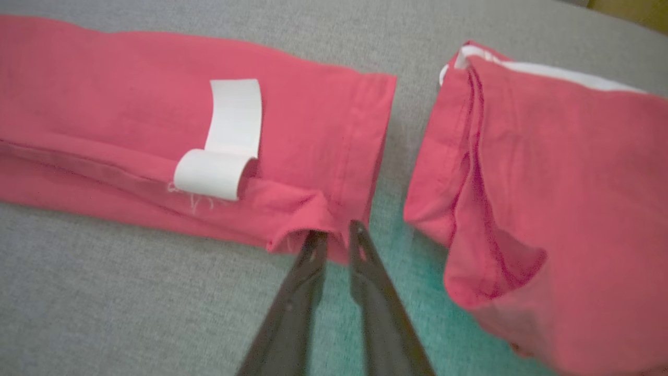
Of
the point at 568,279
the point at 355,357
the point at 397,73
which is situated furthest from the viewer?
the point at 397,73

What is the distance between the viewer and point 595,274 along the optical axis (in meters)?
0.09

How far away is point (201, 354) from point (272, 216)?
3.01 inches

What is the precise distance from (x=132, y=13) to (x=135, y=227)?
0.17 metres

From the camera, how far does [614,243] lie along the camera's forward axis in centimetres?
9.2

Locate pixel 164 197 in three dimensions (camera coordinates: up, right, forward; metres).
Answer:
(0.005, -0.083, 0.124)

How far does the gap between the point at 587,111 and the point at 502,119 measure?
0.06 metres

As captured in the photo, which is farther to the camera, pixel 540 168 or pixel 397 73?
pixel 397 73

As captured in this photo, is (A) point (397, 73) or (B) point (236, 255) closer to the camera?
(B) point (236, 255)

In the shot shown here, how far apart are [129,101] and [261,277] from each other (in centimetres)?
11.8

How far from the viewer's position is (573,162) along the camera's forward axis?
0.11 metres

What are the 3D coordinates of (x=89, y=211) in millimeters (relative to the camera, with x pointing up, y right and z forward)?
(-2, -130, 132)

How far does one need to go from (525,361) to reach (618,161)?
103 millimetres

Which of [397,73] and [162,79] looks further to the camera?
[397,73]

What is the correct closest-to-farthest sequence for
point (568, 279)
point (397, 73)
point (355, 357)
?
point (568, 279) → point (355, 357) → point (397, 73)

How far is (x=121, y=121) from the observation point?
0.432 ft

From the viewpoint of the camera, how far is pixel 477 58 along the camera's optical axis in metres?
0.13

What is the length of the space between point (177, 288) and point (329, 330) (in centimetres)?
7.9

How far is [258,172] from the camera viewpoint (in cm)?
12.5

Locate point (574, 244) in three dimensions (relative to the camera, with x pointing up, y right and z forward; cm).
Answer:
(-1.3, 8.7, 9.0)

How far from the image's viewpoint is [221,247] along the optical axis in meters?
0.13

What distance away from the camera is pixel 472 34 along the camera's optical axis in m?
0.18

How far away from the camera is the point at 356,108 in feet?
0.39
